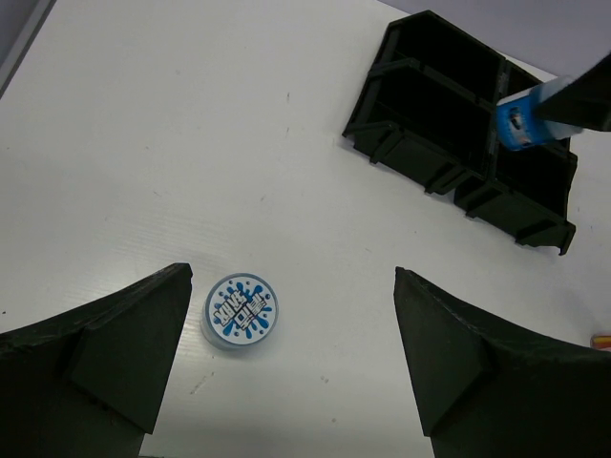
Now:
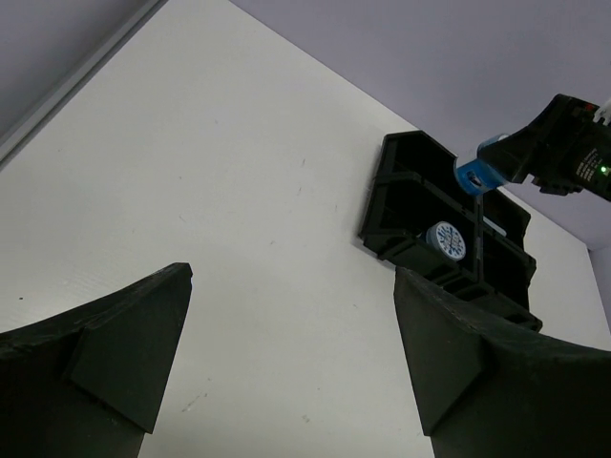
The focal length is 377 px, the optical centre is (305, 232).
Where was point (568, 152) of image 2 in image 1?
moved
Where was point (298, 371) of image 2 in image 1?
[309, 333]
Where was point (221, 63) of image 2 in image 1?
out of view
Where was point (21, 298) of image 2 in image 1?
[4, 311]
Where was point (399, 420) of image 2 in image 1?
hidden
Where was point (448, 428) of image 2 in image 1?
on the gripper
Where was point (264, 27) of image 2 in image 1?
out of view
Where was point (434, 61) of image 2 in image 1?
out of view
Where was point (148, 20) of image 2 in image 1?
out of view
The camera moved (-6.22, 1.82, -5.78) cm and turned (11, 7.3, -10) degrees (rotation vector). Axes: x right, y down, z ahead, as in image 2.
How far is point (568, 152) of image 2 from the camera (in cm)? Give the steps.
In image 1: it moved, so can't triangulate
Depth ≈ 38.9 cm
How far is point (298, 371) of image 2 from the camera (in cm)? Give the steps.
In image 1: (309, 333)
Lens distortion: small
Without the rotation = (309, 333) rotated by (-11, -7.3, 10) degrees = (233, 412)
Shift in x = 233 - 298 = -65 px
Pixels from centre = 233 - 305 = -72 px
Depth = (focal length × move right - pixels from centre × move ahead) / shift = (377 × (-6.22) - (-72) × (-5.78)) / (-65) = (-2344.94 - 416.16) / (-65) = -2761.1 / (-65) = 42.5 cm
